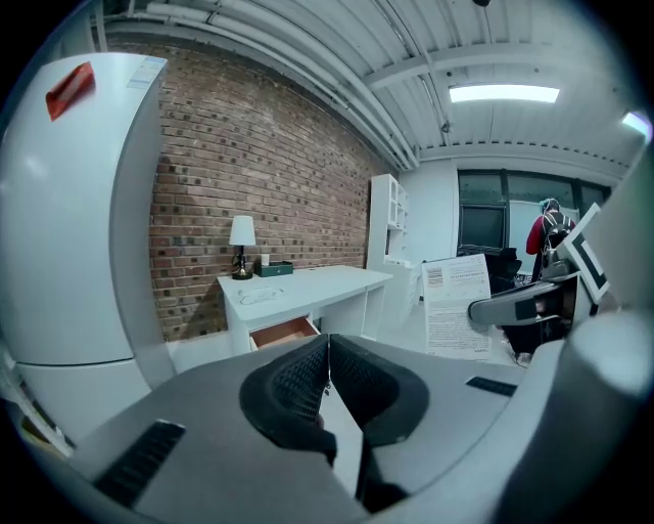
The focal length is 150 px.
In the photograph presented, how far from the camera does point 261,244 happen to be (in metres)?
1.088

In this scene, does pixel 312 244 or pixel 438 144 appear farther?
pixel 438 144

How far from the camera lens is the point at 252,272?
1.065m

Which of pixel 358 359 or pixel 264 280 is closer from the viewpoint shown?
pixel 358 359

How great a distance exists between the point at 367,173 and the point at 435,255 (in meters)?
2.086

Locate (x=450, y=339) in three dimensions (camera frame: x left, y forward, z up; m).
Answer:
(-0.161, 0.162, -0.106)

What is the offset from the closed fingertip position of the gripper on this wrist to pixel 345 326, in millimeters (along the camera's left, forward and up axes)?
(-135, 1183, -537)

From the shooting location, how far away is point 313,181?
1.374 meters

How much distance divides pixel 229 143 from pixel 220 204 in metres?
0.432

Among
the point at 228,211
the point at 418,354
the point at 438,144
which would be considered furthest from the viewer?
the point at 438,144

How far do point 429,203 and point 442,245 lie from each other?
897mm

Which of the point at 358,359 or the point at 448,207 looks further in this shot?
the point at 448,207

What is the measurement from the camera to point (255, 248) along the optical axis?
1063 mm

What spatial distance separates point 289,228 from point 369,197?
1464mm

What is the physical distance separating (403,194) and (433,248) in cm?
127.4

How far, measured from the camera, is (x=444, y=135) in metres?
1.961

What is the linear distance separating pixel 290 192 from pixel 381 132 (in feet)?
5.672

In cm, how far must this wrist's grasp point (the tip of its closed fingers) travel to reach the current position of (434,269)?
16.0

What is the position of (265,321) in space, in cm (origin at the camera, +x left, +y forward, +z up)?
(25.6, 56.1, -24.5)

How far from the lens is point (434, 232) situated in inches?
106.97

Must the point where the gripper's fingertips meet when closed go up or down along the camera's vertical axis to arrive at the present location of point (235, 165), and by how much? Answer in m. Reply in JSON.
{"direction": "up", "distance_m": 0.700}

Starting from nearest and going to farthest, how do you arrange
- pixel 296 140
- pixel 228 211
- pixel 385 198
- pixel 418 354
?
pixel 418 354, pixel 228 211, pixel 296 140, pixel 385 198

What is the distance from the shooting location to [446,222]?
257.0 centimetres

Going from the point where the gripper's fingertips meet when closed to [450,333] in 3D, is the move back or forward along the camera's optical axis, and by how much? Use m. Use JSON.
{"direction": "forward", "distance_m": 0.054}

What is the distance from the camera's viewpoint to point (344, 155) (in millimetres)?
1660

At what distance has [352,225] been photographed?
1911 millimetres

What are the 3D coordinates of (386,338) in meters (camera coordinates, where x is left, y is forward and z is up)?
(-0.687, 1.678, -0.941)
